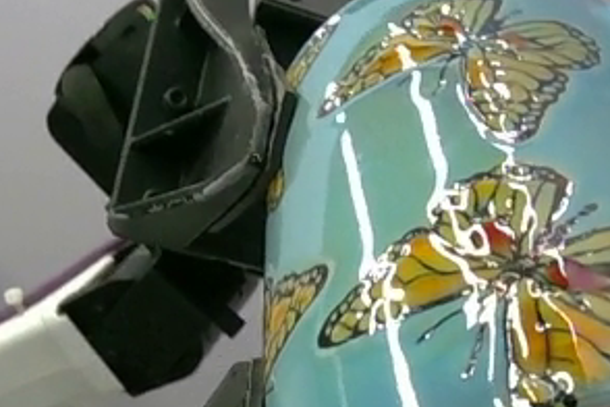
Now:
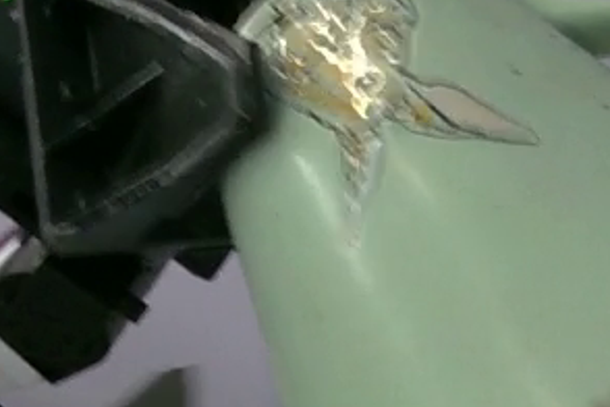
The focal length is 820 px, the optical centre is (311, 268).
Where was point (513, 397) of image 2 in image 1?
moved
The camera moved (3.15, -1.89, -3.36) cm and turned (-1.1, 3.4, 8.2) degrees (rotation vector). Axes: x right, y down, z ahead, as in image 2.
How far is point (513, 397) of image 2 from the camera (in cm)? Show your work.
Match in image 1: it moved, so can't triangulate
Depth ≈ 8.8 cm
